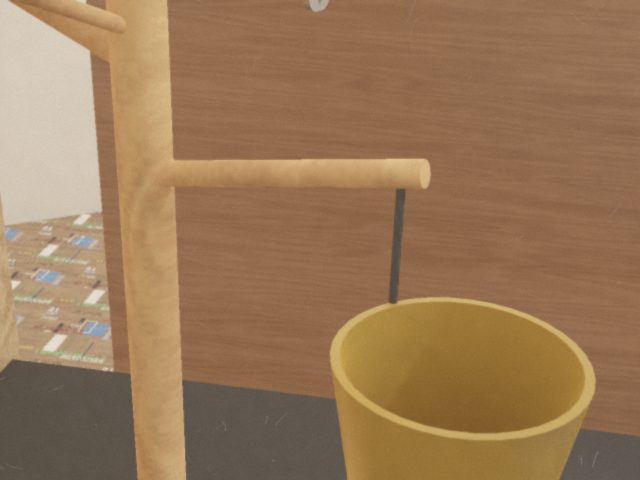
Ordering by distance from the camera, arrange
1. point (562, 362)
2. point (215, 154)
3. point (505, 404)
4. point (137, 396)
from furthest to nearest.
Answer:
point (215, 154)
point (137, 396)
point (505, 404)
point (562, 362)

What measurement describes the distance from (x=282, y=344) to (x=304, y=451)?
306mm

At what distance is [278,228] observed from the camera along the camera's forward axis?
2.669 feet

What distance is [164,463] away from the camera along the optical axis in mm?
391

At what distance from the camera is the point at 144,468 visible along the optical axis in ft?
1.29

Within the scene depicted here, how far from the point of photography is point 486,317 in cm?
31.8

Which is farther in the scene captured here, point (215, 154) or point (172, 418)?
point (215, 154)

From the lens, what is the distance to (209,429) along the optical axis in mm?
577

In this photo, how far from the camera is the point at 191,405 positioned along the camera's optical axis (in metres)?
0.60

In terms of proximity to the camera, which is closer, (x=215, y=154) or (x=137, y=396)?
(x=137, y=396)

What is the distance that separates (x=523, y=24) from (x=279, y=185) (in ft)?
1.48

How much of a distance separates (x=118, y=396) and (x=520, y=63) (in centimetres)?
40.2

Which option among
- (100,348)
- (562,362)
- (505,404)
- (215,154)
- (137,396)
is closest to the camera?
(562,362)

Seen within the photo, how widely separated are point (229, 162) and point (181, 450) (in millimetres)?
143

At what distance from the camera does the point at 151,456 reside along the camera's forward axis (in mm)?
389

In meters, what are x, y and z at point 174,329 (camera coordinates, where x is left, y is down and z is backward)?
(0.060, 0.037, -0.369)

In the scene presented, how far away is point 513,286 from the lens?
31.39 inches

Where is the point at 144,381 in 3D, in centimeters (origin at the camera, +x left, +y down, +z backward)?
(7.3, 5.9, -37.4)

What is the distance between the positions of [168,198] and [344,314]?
0.51m

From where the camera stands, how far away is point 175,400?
15.06 inches

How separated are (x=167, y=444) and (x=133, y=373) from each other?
0.120ft

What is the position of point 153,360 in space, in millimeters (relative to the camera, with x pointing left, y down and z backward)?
(69, 50, -369)
